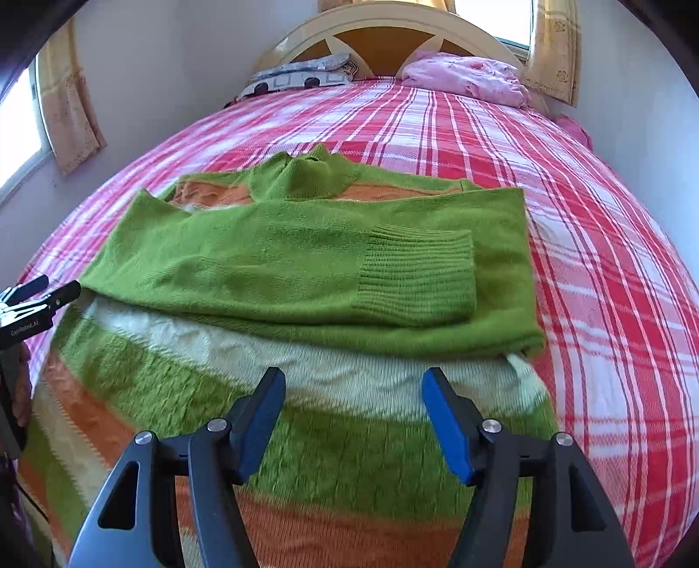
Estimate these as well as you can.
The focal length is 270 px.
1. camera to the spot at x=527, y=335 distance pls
Roughly 11.0 centimeters.
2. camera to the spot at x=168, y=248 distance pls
Roughly 18.2 centimeters.
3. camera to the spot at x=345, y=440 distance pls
Roughly 10.4 centimeters.
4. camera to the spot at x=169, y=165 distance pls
Roughly 40.5 centimeters.
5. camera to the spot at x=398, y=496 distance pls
Roughly 8.6 centimeters.
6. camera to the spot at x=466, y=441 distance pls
Roughly 6.6 centimeters.
